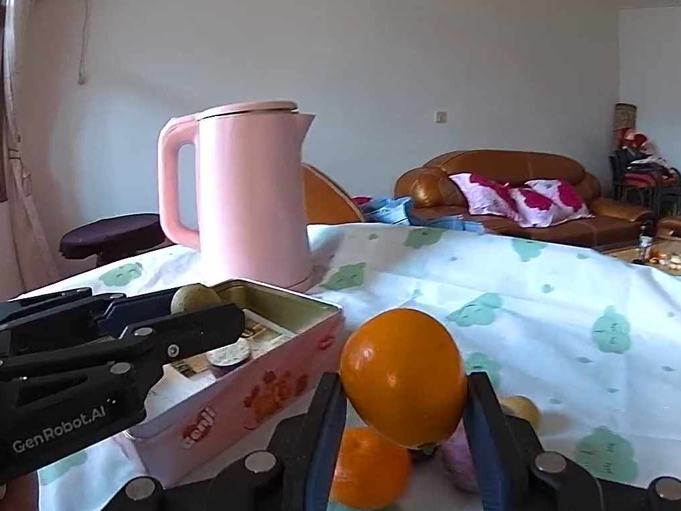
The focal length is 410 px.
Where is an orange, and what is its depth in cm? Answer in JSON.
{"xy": [401, 365], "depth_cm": 10.4}
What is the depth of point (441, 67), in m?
2.811
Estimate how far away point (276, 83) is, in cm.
229.1
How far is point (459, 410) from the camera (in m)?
0.108
